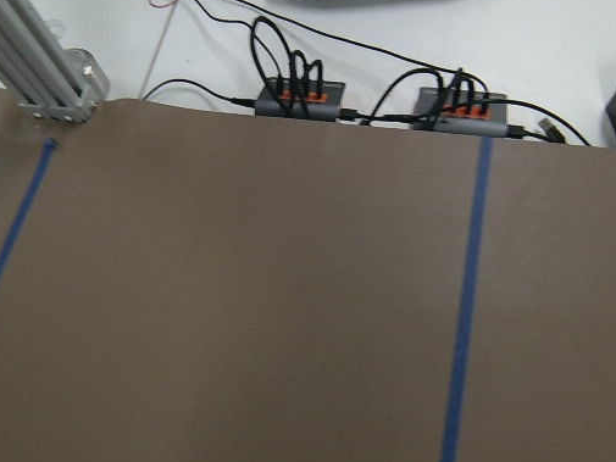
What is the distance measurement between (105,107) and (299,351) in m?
0.30

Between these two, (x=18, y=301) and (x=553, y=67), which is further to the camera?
(x=553, y=67)

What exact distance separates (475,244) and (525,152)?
0.317ft

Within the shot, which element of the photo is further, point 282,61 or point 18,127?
point 282,61

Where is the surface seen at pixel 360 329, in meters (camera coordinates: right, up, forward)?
(0.041, -0.077, 0.442)

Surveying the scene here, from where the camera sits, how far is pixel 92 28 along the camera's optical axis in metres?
0.73

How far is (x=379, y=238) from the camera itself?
46.9 cm

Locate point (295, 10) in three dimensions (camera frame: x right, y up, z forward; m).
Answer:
(-0.015, 0.280, 0.705)

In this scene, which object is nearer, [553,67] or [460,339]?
[460,339]

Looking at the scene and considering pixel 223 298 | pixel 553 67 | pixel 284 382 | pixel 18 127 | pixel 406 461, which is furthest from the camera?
pixel 553 67

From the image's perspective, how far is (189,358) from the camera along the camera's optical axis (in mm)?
444

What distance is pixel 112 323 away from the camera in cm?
46.0

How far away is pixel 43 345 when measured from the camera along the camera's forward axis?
458 mm

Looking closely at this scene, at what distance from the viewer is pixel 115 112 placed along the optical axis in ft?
1.77

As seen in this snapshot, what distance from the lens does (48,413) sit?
437 mm

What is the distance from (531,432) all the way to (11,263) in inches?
17.36

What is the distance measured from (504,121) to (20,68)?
464 millimetres

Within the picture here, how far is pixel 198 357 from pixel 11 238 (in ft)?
0.69

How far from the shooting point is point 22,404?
1.448 feet

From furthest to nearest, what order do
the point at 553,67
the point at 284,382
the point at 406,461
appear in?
the point at 553,67 > the point at 284,382 > the point at 406,461

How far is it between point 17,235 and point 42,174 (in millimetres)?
62

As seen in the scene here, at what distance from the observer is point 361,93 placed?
65.0cm

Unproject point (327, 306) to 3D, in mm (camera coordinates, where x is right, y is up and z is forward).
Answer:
(15, -60, 451)
